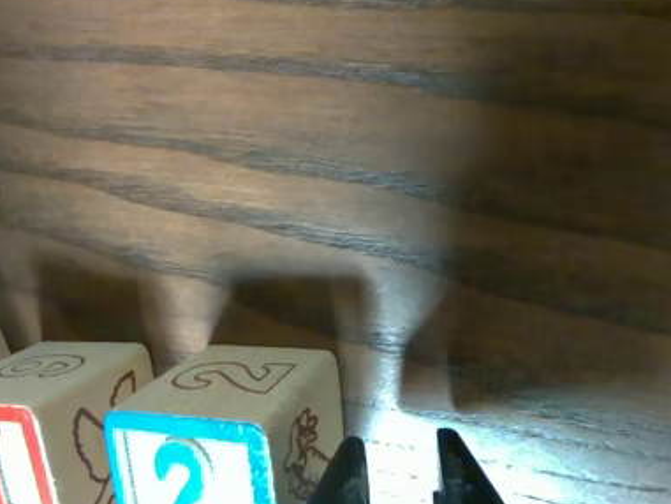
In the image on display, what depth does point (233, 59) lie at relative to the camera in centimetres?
10.6

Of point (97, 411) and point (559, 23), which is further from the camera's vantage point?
point (97, 411)

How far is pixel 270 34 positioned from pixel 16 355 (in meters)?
0.087

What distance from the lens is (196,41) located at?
0.108 m

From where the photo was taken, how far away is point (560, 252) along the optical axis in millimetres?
93

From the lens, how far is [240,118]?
0.354ft

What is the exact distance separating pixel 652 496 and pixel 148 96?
11.9cm

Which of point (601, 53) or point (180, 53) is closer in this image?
point (601, 53)

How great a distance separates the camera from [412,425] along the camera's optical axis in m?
0.108

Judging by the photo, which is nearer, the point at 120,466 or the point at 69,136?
the point at 120,466

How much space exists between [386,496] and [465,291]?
0.046 m

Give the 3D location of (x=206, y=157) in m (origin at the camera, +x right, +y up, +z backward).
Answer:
(-0.024, 0.018, -0.112)

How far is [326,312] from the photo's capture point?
110 mm

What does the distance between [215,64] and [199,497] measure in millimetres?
75

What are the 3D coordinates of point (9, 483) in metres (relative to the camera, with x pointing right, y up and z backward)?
(-0.058, -0.041, -0.105)

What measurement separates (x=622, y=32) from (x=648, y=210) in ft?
0.090

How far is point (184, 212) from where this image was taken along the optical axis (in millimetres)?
116

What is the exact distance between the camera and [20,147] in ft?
0.415

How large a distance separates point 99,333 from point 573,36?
111mm

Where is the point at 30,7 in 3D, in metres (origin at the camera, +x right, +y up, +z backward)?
(-0.059, 0.048, -0.119)

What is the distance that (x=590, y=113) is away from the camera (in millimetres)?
87
